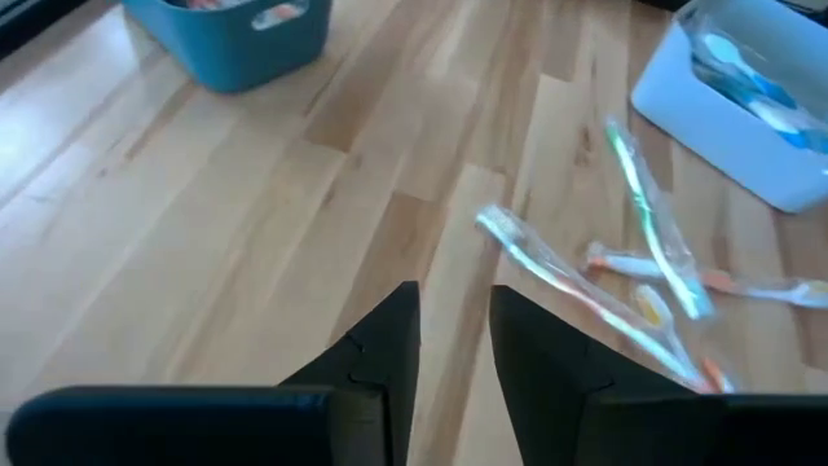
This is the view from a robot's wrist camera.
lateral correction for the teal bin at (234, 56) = 5.7 in left
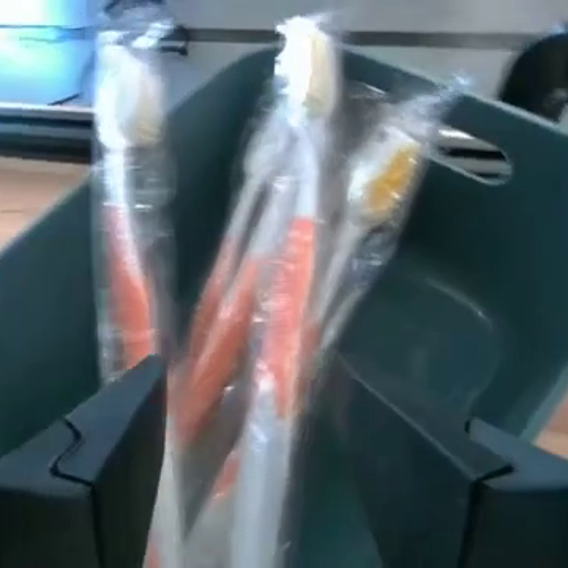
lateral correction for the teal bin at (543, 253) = 3.5 in right
